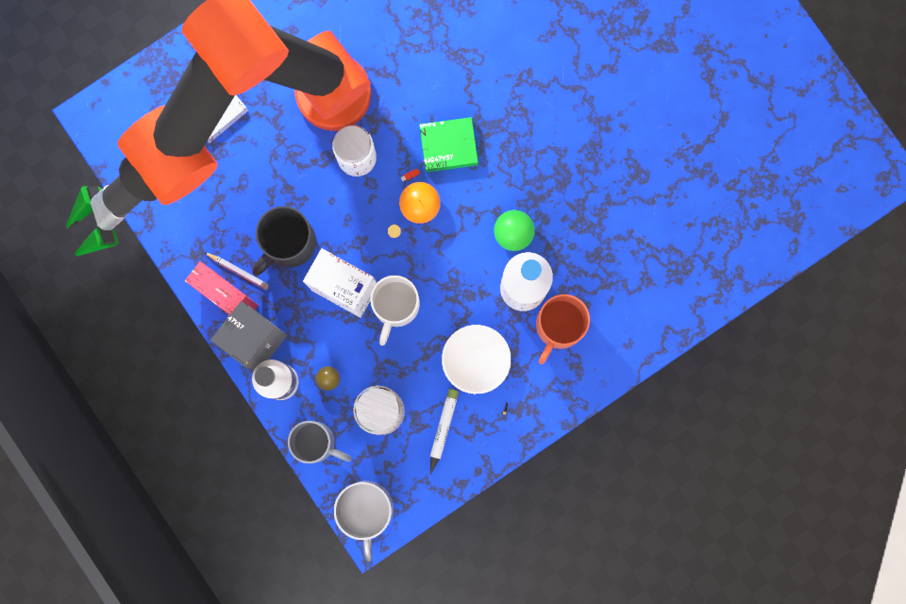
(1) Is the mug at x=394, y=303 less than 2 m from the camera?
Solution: No
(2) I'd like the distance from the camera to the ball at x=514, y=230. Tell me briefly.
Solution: Estimated at 2.73 m.
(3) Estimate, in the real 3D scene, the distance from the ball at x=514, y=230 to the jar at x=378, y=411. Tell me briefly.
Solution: I get 0.37 m.
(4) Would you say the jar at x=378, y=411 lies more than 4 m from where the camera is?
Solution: No
